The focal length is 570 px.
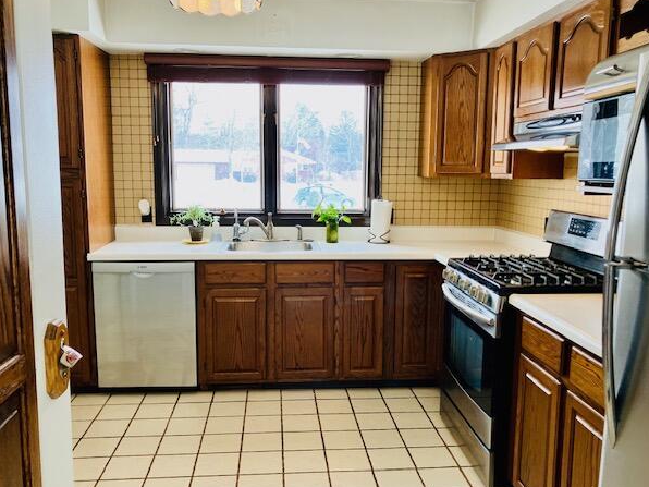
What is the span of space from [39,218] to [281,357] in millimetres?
2552

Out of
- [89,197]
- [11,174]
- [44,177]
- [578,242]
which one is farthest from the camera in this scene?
[89,197]

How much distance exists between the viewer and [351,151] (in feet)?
13.5

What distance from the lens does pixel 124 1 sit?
340 centimetres

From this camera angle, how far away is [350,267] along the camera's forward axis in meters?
3.54

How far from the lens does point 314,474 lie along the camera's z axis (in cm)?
267

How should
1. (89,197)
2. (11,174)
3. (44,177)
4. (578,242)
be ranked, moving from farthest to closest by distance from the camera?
(89,197) > (578,242) > (44,177) > (11,174)

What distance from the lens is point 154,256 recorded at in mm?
3398

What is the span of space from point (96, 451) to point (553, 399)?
220 centimetres

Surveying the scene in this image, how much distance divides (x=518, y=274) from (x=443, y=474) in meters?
1.01

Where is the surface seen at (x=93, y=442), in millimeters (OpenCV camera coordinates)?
(-1203, 1036, 2948)

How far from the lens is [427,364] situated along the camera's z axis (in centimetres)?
366

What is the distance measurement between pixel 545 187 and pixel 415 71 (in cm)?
124

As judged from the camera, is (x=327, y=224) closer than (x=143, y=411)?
No

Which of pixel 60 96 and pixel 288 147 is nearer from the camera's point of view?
pixel 60 96

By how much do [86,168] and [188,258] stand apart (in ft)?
2.64

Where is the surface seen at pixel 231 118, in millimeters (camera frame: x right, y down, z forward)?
(-653, -878, 3989)

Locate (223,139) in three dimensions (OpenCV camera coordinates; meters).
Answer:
(-0.71, -0.73, 4.01)

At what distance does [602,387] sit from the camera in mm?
1751

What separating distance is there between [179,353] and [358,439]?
4.09 feet

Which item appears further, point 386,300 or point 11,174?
point 386,300

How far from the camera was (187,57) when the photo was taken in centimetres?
376

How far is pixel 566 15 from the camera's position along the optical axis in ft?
8.61
